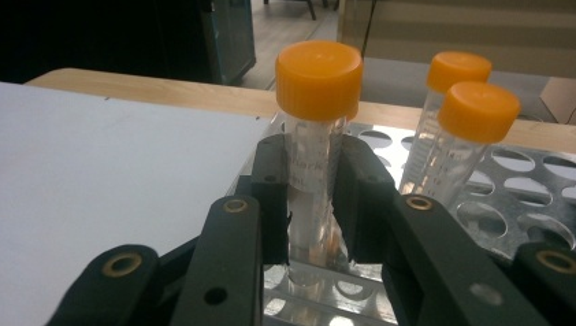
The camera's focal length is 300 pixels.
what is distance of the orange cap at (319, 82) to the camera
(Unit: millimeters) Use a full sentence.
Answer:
The orange cap at (319, 82) has a depth from the camera of 62 mm.
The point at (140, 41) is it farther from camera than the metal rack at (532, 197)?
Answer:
yep
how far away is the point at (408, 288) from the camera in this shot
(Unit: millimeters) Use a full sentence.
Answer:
The depth of the point at (408, 288) is 70 mm.
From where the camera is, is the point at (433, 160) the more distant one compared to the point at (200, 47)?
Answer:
nope
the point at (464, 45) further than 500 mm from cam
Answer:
yep
